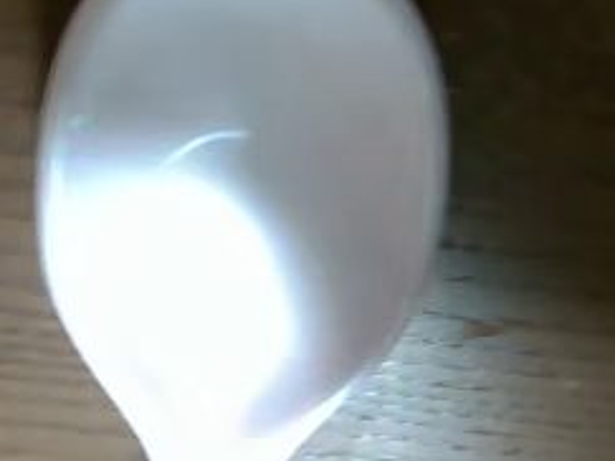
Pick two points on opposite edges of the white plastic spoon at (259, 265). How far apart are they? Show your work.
Real size ≈ 3.3 cm
Edge pixels: (44, 265), (426, 265)
Size in the image = 426 − 44 = 382 px
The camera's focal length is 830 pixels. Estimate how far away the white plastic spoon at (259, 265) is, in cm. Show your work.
Distance from the camera = focal length × real size ÷ size in the image = 830 × 3.3 ÷ 382 = 7.2 cm
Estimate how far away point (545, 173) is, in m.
0.07
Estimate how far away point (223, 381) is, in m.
0.08
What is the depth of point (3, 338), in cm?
8.7
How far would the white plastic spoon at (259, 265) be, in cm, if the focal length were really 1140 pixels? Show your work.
Distance from the camera = focal length × real size ÷ size in the image = 1140 × 3.3 ÷ 382 = 9.8 cm
